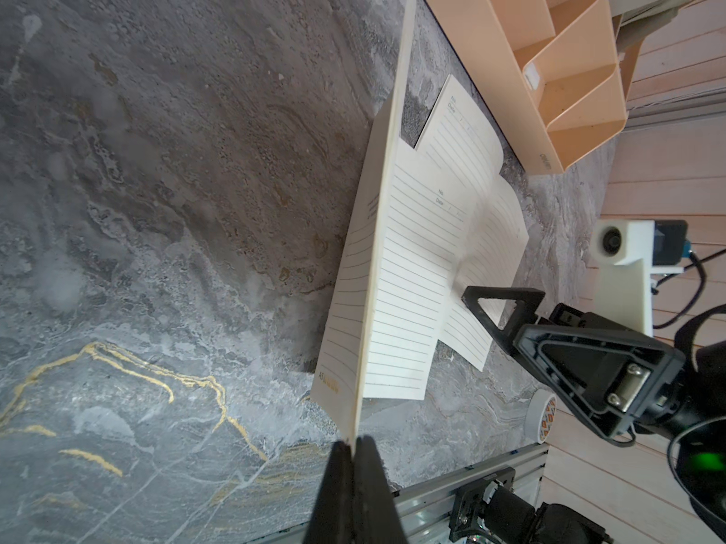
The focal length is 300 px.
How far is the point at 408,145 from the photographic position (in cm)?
26.5

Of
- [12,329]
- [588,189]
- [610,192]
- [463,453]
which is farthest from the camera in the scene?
[610,192]

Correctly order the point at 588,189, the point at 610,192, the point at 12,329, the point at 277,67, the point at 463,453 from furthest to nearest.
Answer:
1. the point at 610,192
2. the point at 588,189
3. the point at 463,453
4. the point at 277,67
5. the point at 12,329

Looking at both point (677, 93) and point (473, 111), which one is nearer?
point (473, 111)

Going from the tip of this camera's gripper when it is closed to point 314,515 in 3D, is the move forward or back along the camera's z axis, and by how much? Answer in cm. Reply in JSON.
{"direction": "back", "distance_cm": 3.0}

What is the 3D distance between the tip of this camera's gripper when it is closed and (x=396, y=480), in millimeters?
277

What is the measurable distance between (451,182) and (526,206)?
7.44 inches

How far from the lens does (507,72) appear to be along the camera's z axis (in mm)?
286

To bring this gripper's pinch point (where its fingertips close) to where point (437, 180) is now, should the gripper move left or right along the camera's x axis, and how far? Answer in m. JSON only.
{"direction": "right", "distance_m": 0.074}

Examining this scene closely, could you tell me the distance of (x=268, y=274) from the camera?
0.641 feet

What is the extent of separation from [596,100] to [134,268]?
46.0cm

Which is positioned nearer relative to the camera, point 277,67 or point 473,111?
point 277,67

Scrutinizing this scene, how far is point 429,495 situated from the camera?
36.4 centimetres

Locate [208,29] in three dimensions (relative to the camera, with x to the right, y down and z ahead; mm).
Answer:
(-80, -117, 157)

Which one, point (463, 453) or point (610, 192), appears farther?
point (610, 192)

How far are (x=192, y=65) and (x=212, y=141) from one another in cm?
3.4

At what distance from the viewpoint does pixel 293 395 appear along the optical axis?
0.22m

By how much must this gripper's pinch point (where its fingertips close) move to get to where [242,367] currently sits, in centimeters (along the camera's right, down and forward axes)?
(-7.4, 0.5, 9.8)

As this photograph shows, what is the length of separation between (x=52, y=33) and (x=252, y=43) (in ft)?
0.28

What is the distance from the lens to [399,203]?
267mm

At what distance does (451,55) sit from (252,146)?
216mm

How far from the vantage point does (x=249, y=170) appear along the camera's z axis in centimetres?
18.0

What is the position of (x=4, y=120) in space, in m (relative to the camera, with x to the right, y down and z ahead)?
(-0.140, -0.055, 0.115)

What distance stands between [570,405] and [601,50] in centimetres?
30.9

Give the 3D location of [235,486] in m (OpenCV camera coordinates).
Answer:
(-0.086, 0.134, 0.199)

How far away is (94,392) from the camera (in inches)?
5.64

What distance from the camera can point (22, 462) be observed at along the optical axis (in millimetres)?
129
